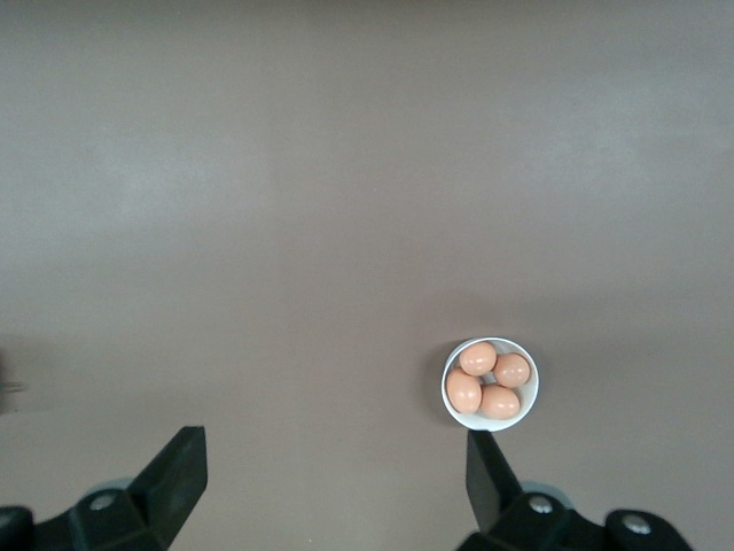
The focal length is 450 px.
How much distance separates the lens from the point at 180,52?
520 millimetres

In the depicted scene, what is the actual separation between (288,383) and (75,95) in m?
0.434

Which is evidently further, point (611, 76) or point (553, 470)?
point (553, 470)

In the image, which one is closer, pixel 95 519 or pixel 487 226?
pixel 95 519

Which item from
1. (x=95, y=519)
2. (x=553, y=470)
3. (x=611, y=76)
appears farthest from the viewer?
(x=553, y=470)

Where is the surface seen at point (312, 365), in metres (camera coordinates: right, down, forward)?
(-0.074, 0.113, 0.570)

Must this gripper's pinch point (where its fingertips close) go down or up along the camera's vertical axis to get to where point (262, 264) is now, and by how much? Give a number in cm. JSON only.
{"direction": "up", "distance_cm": 7.6}

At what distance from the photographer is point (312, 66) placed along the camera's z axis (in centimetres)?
52.4

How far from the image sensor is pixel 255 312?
560mm

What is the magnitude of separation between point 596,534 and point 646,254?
554 millimetres

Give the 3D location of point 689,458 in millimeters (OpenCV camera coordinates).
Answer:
(431, 244, 592)

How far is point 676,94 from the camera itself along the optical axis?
53.5 centimetres

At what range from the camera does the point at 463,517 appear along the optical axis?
1.962ft

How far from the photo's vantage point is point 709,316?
0.570 meters

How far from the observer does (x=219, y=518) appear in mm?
593

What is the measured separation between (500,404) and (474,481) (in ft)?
1.333

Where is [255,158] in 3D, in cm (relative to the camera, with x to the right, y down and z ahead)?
(-13.9, -14.3, 53.7)

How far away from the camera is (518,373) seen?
0.521 metres

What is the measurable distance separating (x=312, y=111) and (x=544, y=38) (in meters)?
0.290

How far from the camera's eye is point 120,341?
22.12 inches

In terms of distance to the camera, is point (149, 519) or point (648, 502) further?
point (648, 502)

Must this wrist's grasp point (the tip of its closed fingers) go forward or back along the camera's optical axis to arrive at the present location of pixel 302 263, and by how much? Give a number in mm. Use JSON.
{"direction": "forward", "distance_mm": 389}

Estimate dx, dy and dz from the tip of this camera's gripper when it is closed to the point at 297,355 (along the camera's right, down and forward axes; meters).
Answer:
(-0.082, 0.040, 0.404)

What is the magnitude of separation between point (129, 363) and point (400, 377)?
0.349m

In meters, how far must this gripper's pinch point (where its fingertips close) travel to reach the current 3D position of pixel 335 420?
0.436

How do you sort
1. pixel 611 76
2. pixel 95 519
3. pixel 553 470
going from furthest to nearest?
pixel 553 470, pixel 611 76, pixel 95 519

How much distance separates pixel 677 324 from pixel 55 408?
2.672 feet
